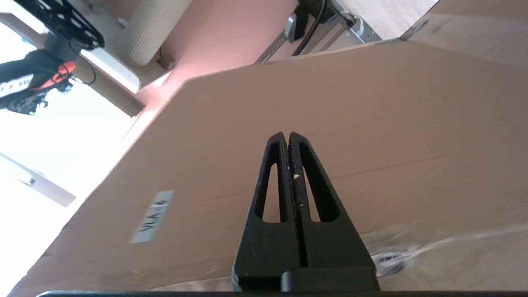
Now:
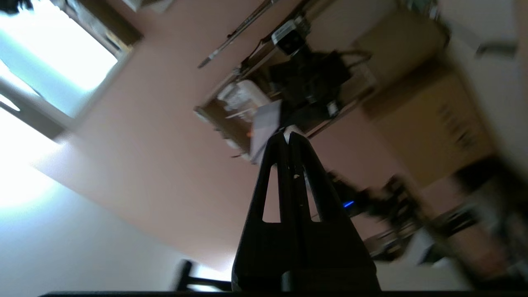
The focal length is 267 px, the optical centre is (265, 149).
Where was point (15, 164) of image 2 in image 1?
[28, 232]
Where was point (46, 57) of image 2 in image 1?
[59, 131]
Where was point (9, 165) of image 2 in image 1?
[22, 234]
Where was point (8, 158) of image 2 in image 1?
[21, 226]
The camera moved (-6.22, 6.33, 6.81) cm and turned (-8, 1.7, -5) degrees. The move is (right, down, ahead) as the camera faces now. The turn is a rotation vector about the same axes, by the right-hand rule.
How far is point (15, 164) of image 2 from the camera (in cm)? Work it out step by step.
In image 1: (28, 232)
Lens distortion: small
Without the rotation = (28, 232) rotated by (8, -1.7, 5) degrees = (16, 173)
Shift in y = 173 − 164 = 9 px, too small to triangulate
Estimated depth ≈ 154.3 cm
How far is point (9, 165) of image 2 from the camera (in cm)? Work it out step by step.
In image 1: (22, 234)
Lens distortion: small
Without the rotation = (22, 234) rotated by (8, -1.7, 5) degrees = (10, 175)
Shift in y = 175 − 165 = 10 px
Pixels from centre = 175 − 149 = 26 px
Depth = (focal length × move down − pixels from centre × move ahead) / shift = (267 × 6.33 − 26 × 6.81) / 10 = (1690.11 − 177.06) / 10 = 1513.05 / 10 = 151.3 cm
